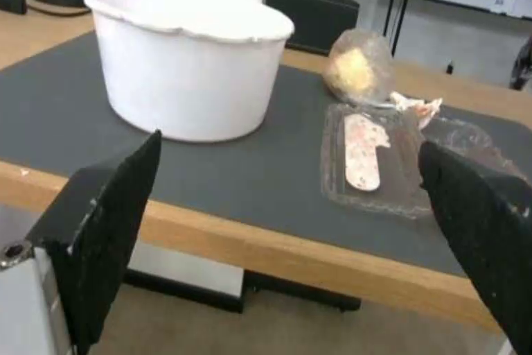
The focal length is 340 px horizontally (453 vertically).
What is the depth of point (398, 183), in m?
0.347
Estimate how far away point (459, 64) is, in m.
3.062
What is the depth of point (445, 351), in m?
1.262
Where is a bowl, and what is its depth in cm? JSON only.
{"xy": [191, 78], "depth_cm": 30.2}
